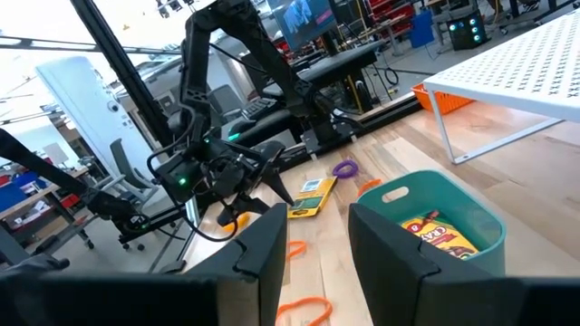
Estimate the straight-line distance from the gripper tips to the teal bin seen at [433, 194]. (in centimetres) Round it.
About 28 cm.
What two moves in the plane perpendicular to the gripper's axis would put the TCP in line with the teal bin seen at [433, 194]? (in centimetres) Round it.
Right: 16 cm / down: 10 cm.
